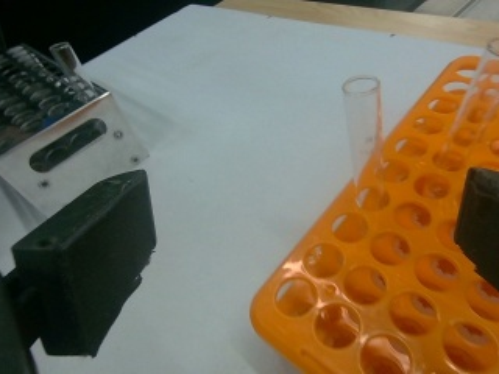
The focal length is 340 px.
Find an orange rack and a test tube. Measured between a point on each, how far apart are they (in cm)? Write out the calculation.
Orange rack: pixel (376, 303), depth ~ 14.5 cm
Test tube: pixel (368, 111), depth ~ 14.1 cm
Offset in the image plane ~ 8.1 cm
Depth offset = 14.5 - 14.1 = 0.4 cm
Straight-line distance = sqrt(offset in the image plane**2 + depth offset**2) = sqrt(8.1**2 + 0.4**2) = 8.1 cm
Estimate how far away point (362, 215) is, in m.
0.176
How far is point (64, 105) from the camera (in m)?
0.278
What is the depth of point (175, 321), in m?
0.211
